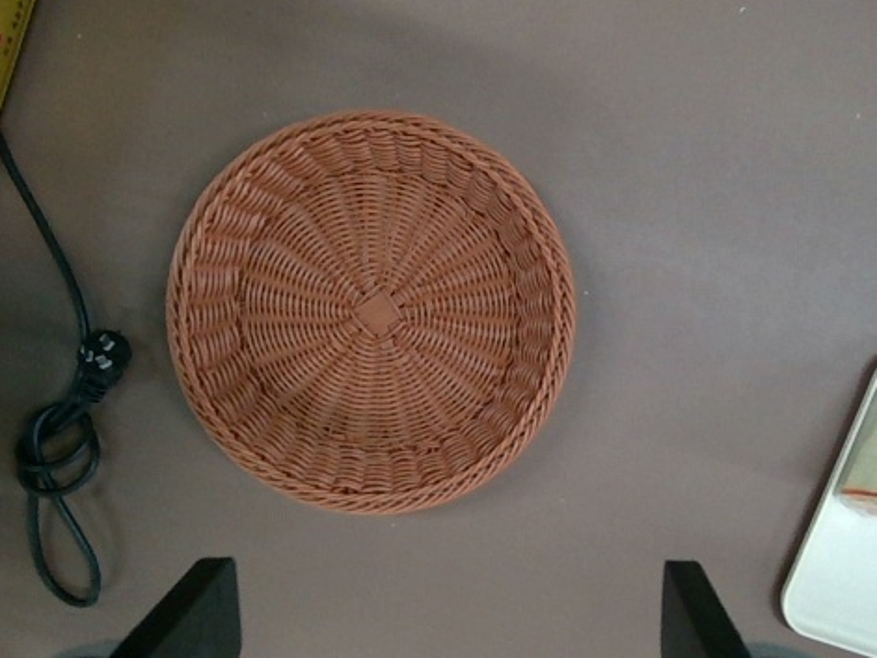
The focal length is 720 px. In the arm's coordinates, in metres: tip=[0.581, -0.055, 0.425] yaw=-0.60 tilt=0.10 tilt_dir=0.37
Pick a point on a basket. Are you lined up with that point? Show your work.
Basket: at (369, 308)
Spot straight below the gripper: (463, 361)
Error right in the image ≈ -0.073 m
Error up in the image ≈ 0.042 m
Image right, in the arm's axes = (cos(yaw), sin(yaw)) = (cos(-0.60), sin(-0.60)) = (0.825, -0.565)
Image up, in the arm's axes = (-sin(yaw), cos(yaw)) = (0.565, 0.825)
Move = error right × image right + error up × image up = -0.073 × (0.825, -0.565) + 0.042 × (0.565, 0.825) = (-0.036, 0.076) m
Goal = tip + move = (0.581, -0.055) + (-0.036, 0.076) = (0.545, 0.021) m
Length of the move = √((-0.036)² + 0.076²) = 0.084 m
Lined up (within 0.02 m)? 0.084 ≥ 0.02, so no
